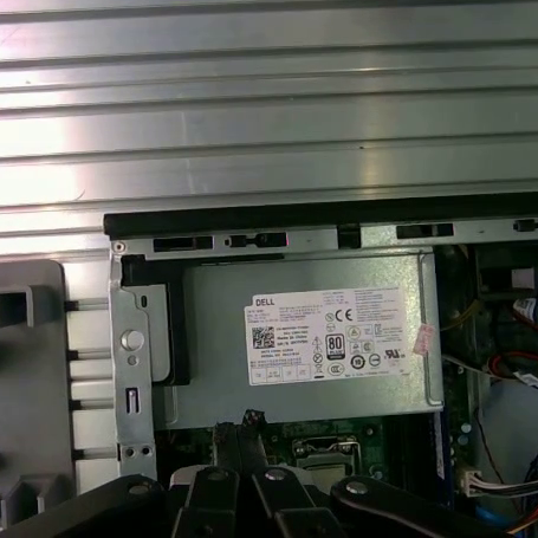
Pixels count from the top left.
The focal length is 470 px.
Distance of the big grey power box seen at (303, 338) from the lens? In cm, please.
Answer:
Somewhere near 22.1 cm.
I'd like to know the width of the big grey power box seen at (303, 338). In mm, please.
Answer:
Something like 75 mm.
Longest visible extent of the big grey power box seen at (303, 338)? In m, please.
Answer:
I'd say 0.110 m.
